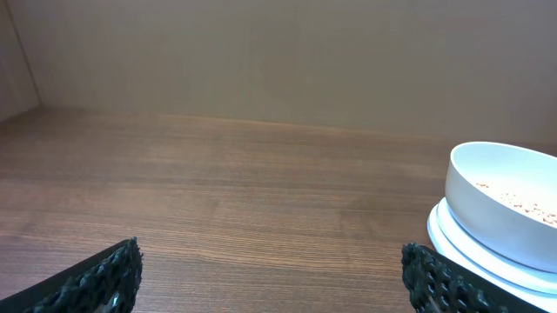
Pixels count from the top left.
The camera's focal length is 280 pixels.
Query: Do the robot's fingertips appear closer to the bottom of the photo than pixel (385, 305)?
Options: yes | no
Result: no
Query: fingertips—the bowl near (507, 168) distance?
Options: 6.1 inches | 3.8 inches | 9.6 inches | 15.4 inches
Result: 15.4 inches
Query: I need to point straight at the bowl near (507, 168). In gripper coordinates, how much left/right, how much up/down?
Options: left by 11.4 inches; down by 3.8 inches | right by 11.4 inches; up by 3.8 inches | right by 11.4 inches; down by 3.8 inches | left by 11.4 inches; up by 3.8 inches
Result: right by 11.4 inches; down by 3.8 inches
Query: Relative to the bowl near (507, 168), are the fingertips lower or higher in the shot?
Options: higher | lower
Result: lower
